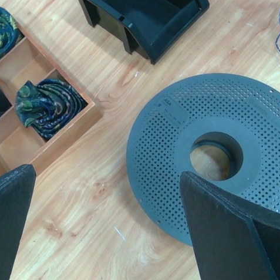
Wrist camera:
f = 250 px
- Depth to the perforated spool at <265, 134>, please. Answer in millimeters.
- Approximately 289 mm.
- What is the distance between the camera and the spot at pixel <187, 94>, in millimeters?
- Approximately 311 mm.
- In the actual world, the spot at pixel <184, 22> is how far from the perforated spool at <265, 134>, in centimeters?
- Approximately 19.6 cm.
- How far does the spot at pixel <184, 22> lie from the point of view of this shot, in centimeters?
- Approximately 37.3 cm.
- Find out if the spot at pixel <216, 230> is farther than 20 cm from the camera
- No.
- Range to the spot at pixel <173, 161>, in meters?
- Approximately 0.291 m.
